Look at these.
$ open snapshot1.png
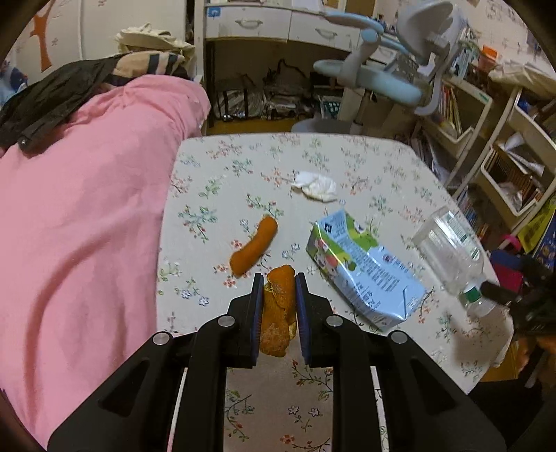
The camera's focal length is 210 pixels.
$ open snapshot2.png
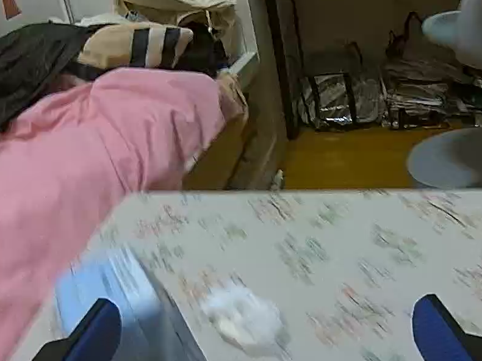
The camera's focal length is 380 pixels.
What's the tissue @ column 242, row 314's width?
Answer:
4 cm
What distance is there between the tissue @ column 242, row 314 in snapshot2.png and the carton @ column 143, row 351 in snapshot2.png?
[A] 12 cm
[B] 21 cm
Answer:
A
